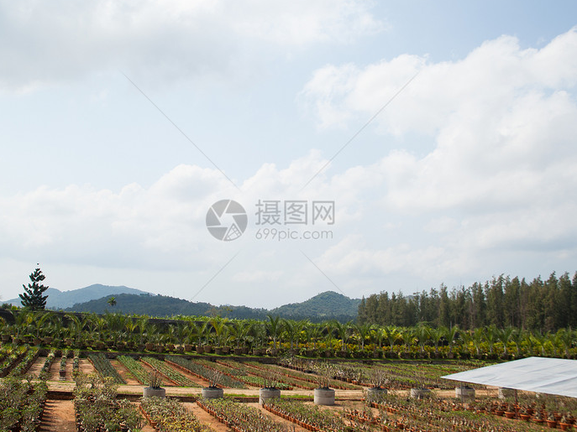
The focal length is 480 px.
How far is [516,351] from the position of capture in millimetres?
36475

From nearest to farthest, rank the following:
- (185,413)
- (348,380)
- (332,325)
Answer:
1. (185,413)
2. (348,380)
3. (332,325)

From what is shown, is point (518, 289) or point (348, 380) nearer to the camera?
point (348, 380)

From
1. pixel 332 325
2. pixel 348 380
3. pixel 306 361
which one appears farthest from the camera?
pixel 332 325

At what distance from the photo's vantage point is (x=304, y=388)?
19630 mm

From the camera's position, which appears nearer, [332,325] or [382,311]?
[332,325]

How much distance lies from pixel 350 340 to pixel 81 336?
18.0 m

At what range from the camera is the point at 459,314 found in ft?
209

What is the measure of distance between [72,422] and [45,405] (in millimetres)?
2066

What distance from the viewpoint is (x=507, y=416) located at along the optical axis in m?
14.8

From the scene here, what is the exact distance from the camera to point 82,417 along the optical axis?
32.9 feet

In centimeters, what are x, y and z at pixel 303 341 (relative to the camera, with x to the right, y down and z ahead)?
(101, 855, 3218)

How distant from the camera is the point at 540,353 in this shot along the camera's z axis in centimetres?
3709

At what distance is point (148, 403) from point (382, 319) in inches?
2563

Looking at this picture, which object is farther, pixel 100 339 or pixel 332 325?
pixel 332 325

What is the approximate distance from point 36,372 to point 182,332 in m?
11.2

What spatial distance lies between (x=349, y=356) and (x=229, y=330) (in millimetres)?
8381

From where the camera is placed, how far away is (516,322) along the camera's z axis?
65318 millimetres

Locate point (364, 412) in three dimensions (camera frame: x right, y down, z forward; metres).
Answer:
(2.18, 5.64, 13.66)

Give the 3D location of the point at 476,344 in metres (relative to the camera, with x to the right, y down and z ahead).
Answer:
(13.62, 9.35, 34.97)

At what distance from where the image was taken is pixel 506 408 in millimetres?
15341

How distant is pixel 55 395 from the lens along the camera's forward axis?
14.5 m

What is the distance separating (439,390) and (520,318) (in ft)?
167
